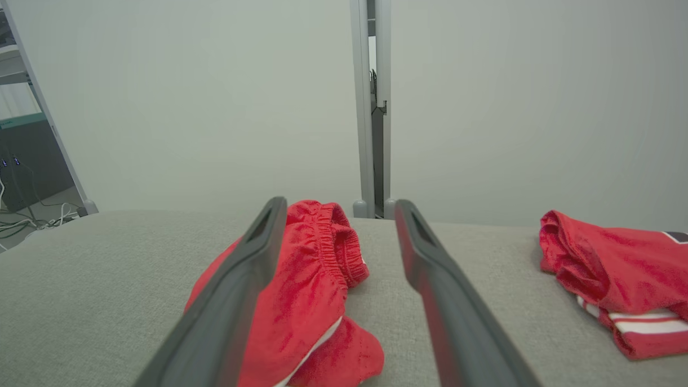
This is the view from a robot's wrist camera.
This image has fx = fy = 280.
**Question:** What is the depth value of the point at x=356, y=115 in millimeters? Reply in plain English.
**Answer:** I'd estimate 702 millimeters.

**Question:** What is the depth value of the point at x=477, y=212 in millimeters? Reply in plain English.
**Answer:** I'd estimate 740 millimeters.

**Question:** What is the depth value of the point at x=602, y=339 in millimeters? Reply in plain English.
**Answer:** I'd estimate 202 millimeters.

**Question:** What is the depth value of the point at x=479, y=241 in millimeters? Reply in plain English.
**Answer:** I'd estimate 355 millimeters.

